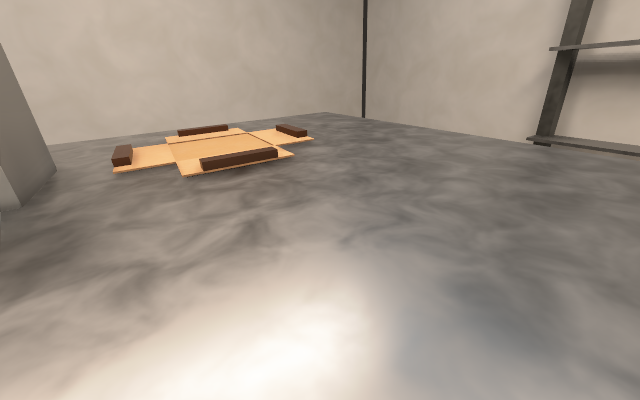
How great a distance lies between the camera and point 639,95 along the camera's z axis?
164.0cm

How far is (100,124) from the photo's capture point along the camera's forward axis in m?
2.454

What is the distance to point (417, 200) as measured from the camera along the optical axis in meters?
0.311

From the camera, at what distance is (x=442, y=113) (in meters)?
2.771

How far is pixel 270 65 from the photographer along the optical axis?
3.014 metres

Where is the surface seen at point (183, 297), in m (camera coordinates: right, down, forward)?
(-0.091, 0.065, 0.188)

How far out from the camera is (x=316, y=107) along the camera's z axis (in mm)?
3453

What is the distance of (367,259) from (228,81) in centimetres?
307.8

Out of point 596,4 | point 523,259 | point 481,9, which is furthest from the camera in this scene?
point 481,9

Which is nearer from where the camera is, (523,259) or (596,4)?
(523,259)

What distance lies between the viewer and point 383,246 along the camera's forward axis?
23.2cm

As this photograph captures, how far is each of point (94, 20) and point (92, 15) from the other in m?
0.034

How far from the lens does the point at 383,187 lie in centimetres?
35.0

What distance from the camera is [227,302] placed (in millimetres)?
182

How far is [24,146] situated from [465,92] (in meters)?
2.878

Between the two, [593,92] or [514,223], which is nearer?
[514,223]

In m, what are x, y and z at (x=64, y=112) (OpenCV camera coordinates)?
(-2.103, -0.720, 2.311)

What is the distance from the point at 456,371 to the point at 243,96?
3.202 meters

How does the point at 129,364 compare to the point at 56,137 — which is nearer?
the point at 129,364

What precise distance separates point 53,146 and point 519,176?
972 mm

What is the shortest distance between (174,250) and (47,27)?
299.5 centimetres

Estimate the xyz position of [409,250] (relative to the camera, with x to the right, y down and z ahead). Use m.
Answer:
(0.072, 0.041, 0.225)

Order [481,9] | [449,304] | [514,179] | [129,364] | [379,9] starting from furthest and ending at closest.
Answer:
[379,9], [481,9], [514,179], [449,304], [129,364]
